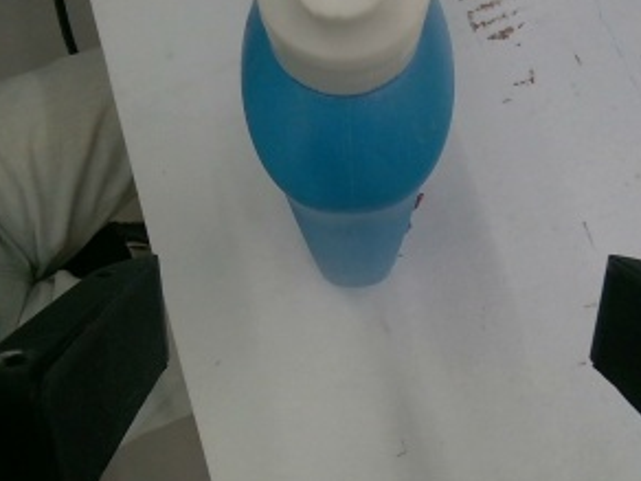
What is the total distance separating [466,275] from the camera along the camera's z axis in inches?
10.28

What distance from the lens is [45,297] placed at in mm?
433

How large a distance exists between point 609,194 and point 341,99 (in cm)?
23.1

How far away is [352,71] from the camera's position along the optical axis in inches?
3.42

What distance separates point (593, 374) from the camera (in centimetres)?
24.5

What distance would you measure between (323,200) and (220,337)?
6.83 inches

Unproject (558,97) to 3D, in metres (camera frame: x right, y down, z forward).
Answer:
(0.141, -0.084, 0.277)

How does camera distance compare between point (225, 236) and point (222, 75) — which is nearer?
point (225, 236)

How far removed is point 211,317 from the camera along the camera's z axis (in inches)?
10.57

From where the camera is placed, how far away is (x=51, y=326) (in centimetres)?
7.0

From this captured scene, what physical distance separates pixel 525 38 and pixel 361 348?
21.0 centimetres

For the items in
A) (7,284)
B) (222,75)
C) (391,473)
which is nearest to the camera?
(391,473)

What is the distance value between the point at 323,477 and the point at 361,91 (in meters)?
0.22

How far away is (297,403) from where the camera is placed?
0.26 meters

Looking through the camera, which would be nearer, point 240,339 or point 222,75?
point 240,339

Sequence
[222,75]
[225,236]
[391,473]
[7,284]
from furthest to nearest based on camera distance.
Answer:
[7,284], [222,75], [225,236], [391,473]

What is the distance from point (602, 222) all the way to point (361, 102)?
0.22 meters

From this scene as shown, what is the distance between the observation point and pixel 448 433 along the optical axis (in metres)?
0.25

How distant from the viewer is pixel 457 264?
0.26 metres

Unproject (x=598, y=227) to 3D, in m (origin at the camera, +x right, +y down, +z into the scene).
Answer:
(0.155, -0.007, 0.261)

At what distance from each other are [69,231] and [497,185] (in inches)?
16.17

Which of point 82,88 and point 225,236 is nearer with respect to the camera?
point 225,236

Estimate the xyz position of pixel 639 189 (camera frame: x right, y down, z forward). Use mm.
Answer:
(180, -29, 263)
